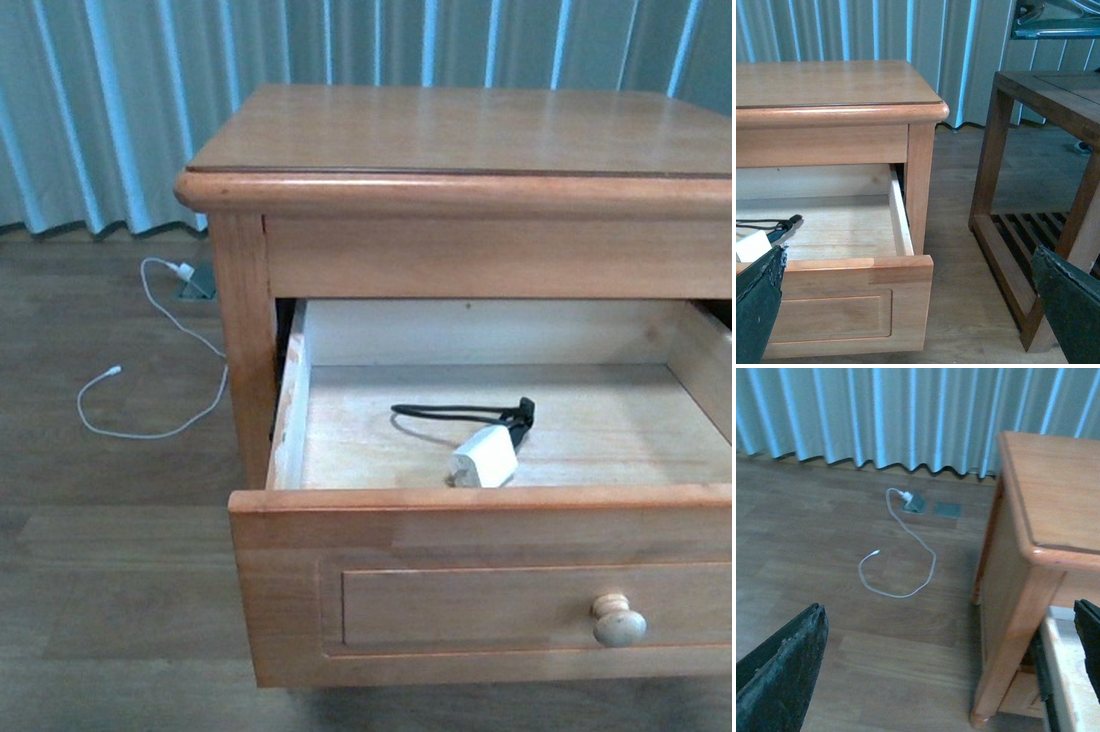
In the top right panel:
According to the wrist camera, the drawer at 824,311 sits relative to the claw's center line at 196 mm down.
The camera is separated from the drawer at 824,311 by 308 mm.
